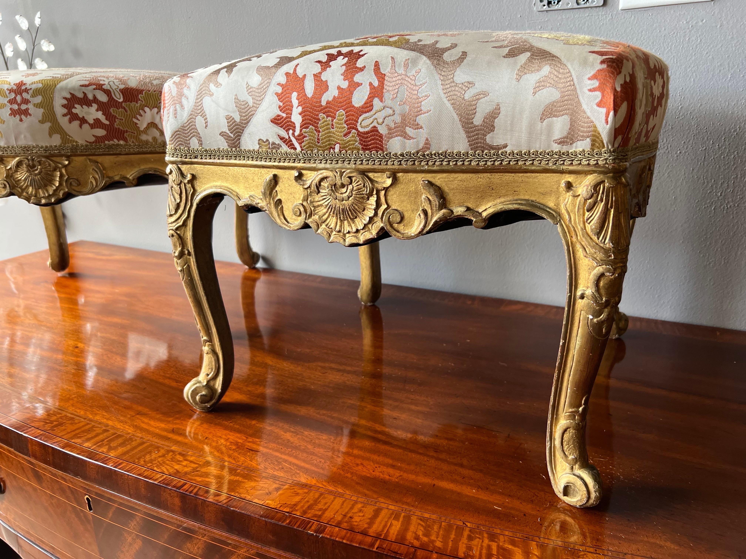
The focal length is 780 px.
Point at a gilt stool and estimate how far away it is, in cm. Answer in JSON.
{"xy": [428, 173], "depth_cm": 82.4}
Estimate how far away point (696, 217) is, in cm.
126.4
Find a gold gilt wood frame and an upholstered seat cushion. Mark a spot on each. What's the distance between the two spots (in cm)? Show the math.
Gold gilt wood frame: at (416, 212), depth ≈ 84.2 cm
Upholstered seat cushion: at (424, 94), depth ≈ 79.6 cm
Offset in the image plane ≈ 11.6 cm
Depth offset = 84.2 - 79.6 = 4.6 cm
Total distance = √(offset in the image plane² + depth offset²) = √(11.6² + 4.6²) = 12.5 cm
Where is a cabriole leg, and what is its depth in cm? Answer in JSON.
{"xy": [585, 324], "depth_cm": 79.0}
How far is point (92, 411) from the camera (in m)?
1.09
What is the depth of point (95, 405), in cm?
110.6
